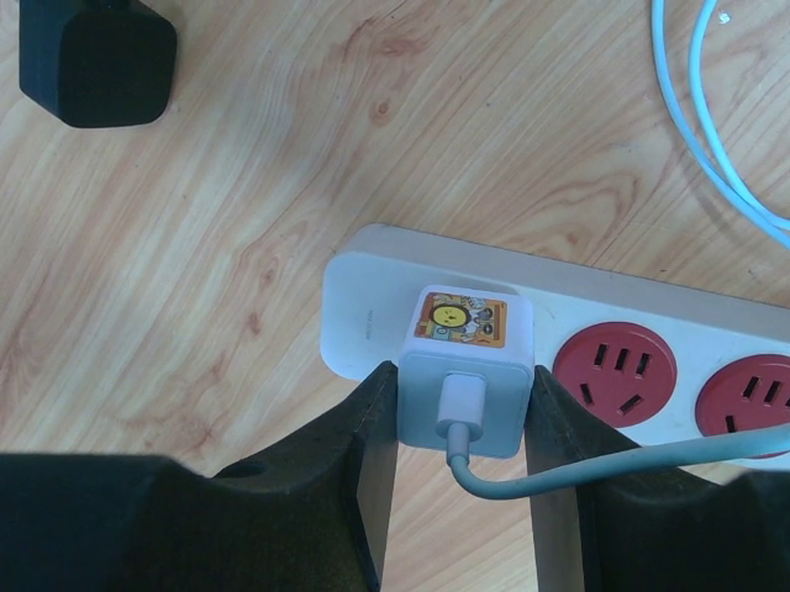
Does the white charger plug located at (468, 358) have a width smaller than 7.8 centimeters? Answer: yes
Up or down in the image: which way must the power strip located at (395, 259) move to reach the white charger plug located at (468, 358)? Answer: down
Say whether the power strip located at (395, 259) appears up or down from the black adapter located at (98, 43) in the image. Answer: down
